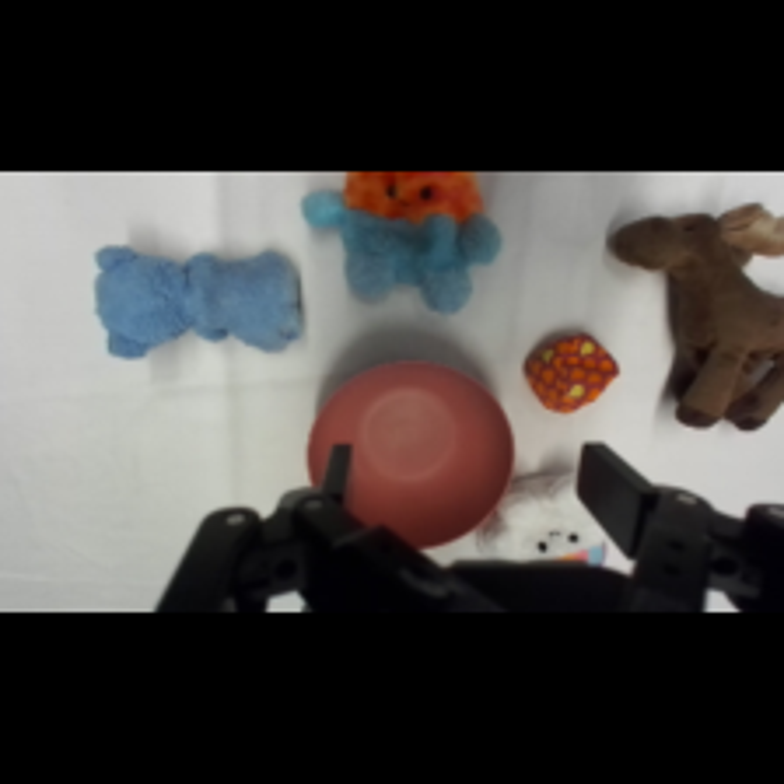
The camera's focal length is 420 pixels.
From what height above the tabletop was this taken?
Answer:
about 15.4 inches
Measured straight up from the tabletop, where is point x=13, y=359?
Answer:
about 0.0 inches
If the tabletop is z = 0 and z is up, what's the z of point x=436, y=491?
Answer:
about 0.6 inches
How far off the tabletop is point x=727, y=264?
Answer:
about 2.0 inches
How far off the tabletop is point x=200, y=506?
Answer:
about 0.0 inches
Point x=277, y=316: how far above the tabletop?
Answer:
about 2.0 inches
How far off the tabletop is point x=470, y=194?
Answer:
about 2.0 inches
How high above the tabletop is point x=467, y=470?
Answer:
about 0.8 inches
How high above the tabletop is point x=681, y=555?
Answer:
about 12.7 inches
